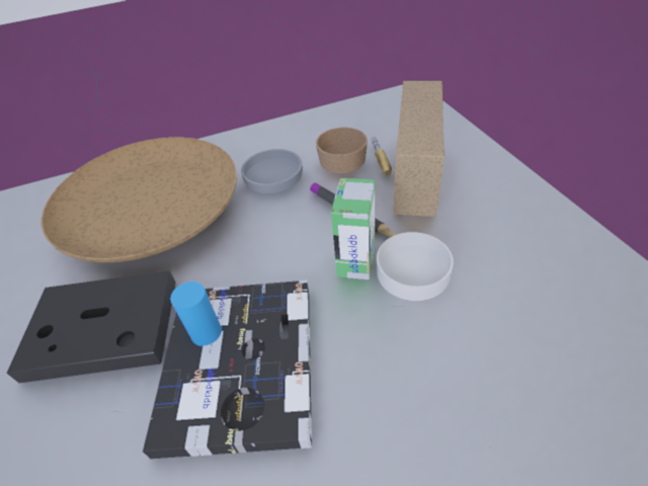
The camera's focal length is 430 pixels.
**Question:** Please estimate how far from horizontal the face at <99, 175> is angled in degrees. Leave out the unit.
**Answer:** 26

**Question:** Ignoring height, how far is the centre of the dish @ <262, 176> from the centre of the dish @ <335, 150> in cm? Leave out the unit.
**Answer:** 7.8

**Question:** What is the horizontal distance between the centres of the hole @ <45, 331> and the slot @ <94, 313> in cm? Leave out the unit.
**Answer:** 3.6

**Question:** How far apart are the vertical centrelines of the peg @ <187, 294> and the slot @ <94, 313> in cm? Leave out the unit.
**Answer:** 9.4

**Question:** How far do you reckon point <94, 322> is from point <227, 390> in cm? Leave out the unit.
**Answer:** 12.5

